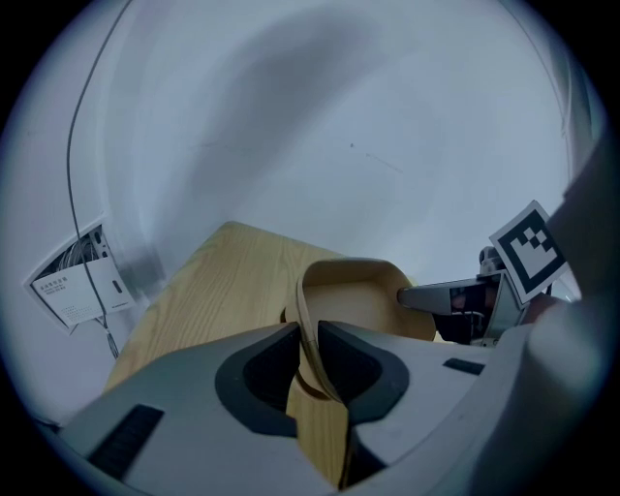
the container range from camera: 6.4 inches.
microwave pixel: Not in frame.
